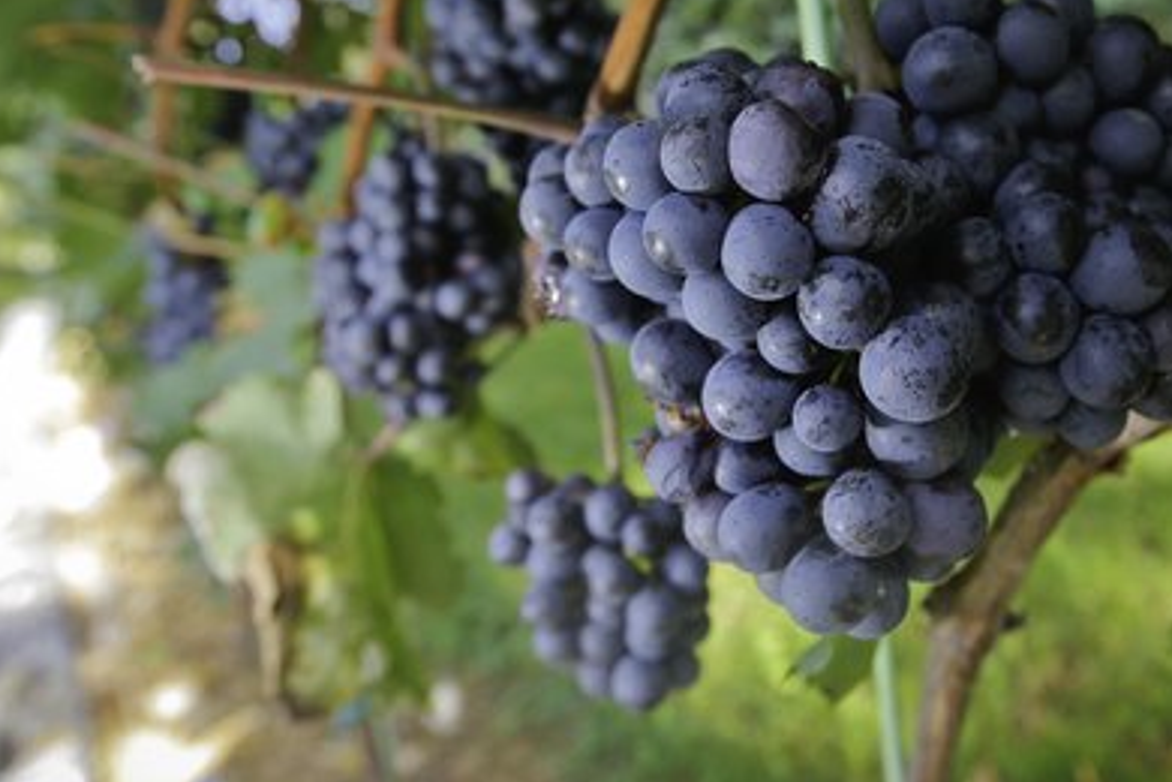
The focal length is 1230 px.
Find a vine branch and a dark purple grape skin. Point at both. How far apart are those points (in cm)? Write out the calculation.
Vine branch: pixel (350, 97), depth ≈ 24.2 cm
Dark purple grape skin: pixel (833, 588), depth ≈ 17.4 cm
Offset across the image ≈ 11.3 cm
Depth offset = 24.2 - 17.4 = 6.8 cm
Distance = √(offset across the image² + depth offset²) = √(11.3² + 6.8²) = 13.2 cm
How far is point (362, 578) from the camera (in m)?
0.35
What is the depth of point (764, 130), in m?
0.16
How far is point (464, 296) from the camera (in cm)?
28.4
